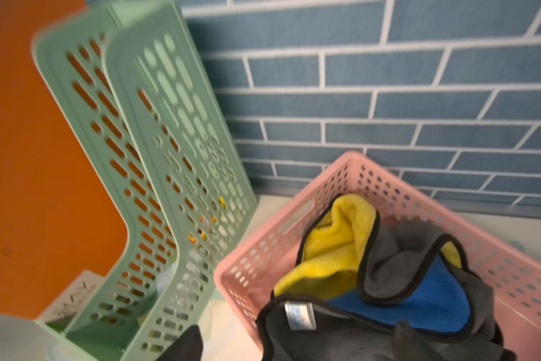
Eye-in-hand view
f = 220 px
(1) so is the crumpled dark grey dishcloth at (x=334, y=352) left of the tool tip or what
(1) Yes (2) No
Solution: (2)
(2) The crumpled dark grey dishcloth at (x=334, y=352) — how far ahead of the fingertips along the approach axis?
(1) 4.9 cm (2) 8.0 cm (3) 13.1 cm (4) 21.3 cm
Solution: (2)
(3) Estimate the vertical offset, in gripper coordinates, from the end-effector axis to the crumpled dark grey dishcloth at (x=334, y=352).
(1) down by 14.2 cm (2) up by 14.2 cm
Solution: (1)
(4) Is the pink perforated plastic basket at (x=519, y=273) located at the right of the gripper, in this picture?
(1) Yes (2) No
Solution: (1)
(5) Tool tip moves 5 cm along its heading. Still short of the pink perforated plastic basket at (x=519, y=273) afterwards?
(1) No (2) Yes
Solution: (2)
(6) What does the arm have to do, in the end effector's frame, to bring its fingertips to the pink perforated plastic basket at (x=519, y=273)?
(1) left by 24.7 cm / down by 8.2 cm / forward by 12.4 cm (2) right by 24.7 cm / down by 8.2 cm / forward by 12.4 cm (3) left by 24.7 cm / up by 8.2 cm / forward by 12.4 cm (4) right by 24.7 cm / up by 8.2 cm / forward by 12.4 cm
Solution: (2)
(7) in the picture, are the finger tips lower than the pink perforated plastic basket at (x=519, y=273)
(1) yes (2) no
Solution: (1)
